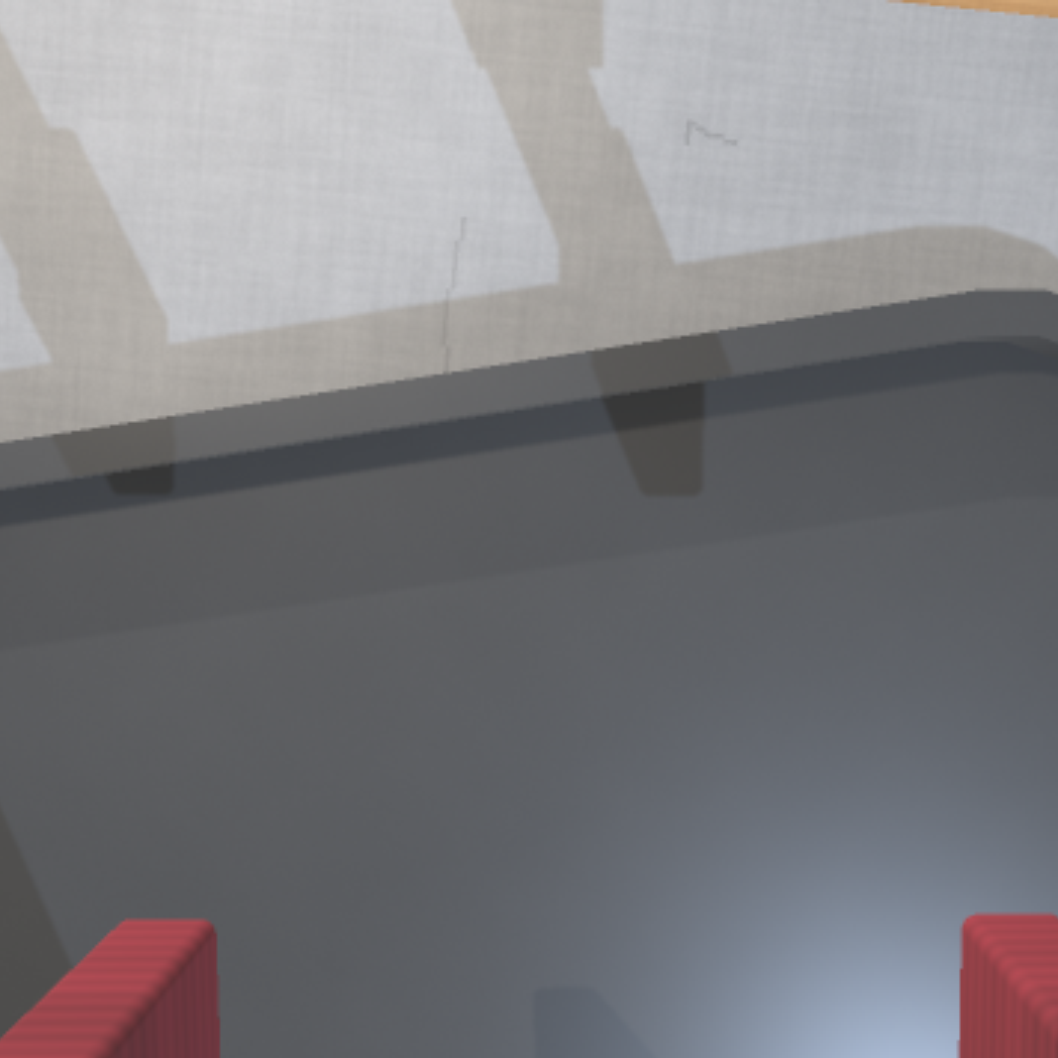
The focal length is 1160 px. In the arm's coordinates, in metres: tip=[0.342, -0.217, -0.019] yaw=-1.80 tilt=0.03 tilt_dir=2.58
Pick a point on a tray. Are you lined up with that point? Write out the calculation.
Tray: at (551, 729)
Spot straight below the gripper: (592, 795)
Offset right in the image ≈ -0.007 m
Offset up in the image ≈ 0.011 m
Image right, in the arm's axes = (cos(yaw), sin(yaw)) = (cos(-1.80), sin(-1.80)) = (-0.227, -0.974)
Image up, in the arm's axes = (-sin(yaw), cos(yaw)) = (0.974, -0.227)
Move = offset right * image right + offset up * image up = -0.007 * (-0.227, -0.974) + 0.011 * (0.974, -0.227) = (0.012, 0.004) m
New position = tip + move = (0.342, -0.217) + (0.012, 0.004) = (0.354, -0.213) m
Distance to move = sqrt(0.012^2 + 0.004^2) = 0.013 m
Lined up (within 0.02 m)? 0.013 < 0.02, so yes
